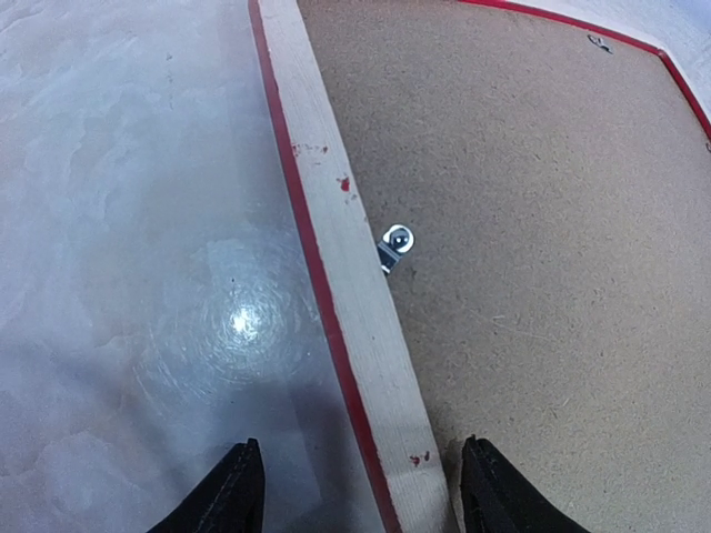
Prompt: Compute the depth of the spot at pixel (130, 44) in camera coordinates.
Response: 0.128 meters.

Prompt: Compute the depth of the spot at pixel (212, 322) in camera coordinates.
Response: 0.106 meters.

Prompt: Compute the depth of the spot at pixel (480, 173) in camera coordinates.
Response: 0.141 meters.

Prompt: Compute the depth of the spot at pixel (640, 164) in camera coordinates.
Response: 0.166 meters.

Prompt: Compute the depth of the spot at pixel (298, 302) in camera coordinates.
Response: 0.113 meters.

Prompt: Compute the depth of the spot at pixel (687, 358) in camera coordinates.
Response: 0.135 meters.

